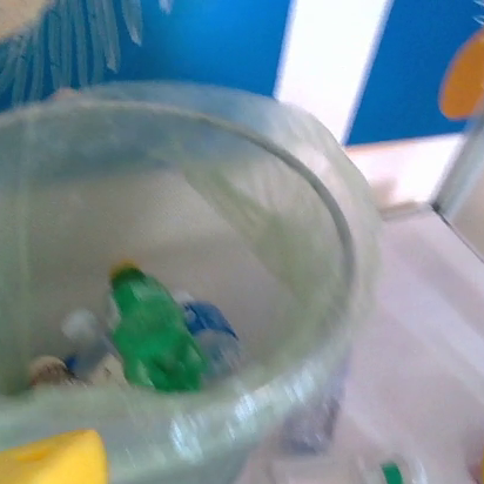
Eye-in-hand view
Straight-line range from the fingertips to the green bottle seen at (150, 335): 288 mm.
